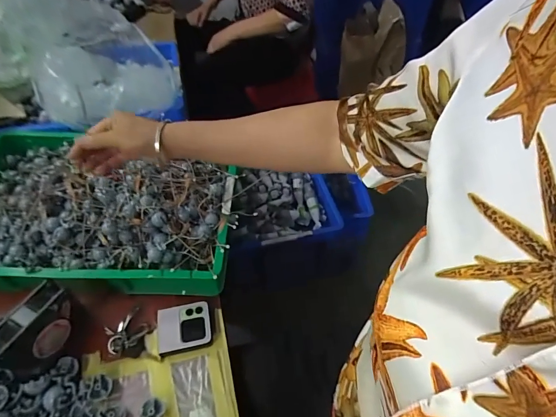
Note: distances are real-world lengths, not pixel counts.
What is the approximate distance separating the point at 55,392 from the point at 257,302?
766 millimetres

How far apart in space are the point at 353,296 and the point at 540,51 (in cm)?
123.7

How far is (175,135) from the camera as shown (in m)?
0.456

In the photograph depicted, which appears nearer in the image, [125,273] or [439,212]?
[439,212]

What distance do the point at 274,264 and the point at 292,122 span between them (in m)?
0.916

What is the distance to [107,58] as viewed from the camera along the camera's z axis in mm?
1079

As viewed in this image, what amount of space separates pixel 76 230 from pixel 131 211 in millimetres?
126

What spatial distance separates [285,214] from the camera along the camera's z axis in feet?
3.719

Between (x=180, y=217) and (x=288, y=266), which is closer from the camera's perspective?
(x=180, y=217)

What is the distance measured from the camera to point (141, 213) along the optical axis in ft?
2.112

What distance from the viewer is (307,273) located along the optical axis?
131.9cm

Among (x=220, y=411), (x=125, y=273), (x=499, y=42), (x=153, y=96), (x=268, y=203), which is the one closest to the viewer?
(x=499, y=42)

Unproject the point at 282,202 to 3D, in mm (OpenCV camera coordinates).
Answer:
(16, -19, 1138)

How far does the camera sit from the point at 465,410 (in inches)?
7.07

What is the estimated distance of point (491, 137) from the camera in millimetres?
202

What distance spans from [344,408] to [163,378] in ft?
1.016

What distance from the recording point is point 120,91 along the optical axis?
87.7cm

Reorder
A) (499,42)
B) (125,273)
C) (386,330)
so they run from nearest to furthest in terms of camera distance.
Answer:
1. (499,42)
2. (386,330)
3. (125,273)

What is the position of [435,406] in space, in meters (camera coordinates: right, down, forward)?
(0.085, 0.107, 0.192)

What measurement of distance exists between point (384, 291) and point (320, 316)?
1118mm

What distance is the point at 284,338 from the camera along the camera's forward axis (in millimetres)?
1268

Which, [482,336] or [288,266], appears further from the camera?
[288,266]

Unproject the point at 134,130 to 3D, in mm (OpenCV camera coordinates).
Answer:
(-189, -103, 469)
